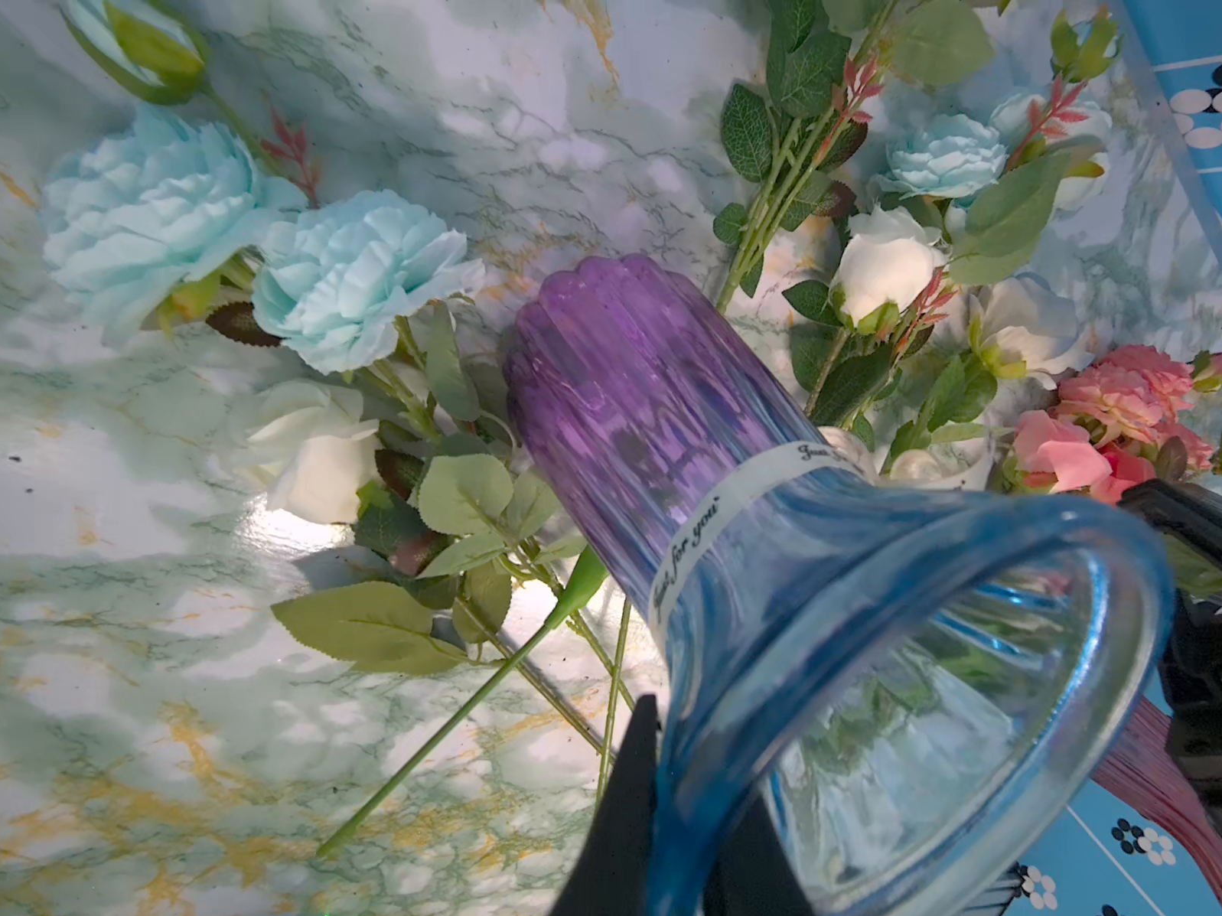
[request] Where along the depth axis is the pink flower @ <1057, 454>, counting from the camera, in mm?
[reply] Around 393mm.
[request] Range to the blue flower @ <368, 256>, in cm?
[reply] Close to 17.3cm.
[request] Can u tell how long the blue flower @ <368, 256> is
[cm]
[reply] Best guess, 6.5cm.
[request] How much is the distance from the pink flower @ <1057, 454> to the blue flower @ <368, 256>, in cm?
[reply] Looks like 45.9cm.
